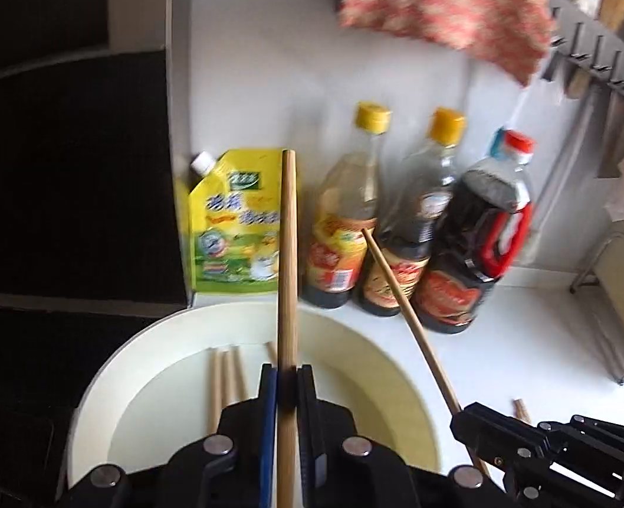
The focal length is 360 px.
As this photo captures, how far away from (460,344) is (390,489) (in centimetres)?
42.4

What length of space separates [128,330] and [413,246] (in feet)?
1.110

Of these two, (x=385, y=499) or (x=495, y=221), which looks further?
(x=495, y=221)

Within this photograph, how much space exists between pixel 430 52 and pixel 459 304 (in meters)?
0.288

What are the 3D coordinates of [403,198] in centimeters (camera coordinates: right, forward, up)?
(9.3, 35.8, 5.7)

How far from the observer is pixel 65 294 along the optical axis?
37.3 centimetres

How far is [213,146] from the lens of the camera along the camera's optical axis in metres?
0.373

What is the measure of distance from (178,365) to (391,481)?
0.308 m

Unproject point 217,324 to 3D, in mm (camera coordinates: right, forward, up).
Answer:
(-90, 332, -67)

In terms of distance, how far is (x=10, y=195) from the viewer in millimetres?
278

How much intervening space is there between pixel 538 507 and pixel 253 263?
0.379 metres

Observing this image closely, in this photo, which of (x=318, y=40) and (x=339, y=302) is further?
(x=339, y=302)

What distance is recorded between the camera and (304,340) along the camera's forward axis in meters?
0.354

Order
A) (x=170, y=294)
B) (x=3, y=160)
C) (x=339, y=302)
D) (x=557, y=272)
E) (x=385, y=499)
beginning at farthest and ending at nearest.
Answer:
(x=557, y=272), (x=339, y=302), (x=170, y=294), (x=3, y=160), (x=385, y=499)

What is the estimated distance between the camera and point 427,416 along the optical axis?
0.269m

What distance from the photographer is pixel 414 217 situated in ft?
1.198

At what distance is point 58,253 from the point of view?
13.14 inches

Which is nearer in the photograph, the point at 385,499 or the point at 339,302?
the point at 385,499

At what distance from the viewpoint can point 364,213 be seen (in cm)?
36.3

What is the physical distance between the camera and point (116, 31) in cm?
20.9

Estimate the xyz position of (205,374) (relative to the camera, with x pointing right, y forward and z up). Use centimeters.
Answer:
(-10.2, 32.5, -11.5)

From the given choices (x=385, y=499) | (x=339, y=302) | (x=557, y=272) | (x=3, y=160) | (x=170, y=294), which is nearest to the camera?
(x=385, y=499)

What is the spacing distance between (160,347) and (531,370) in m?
0.468
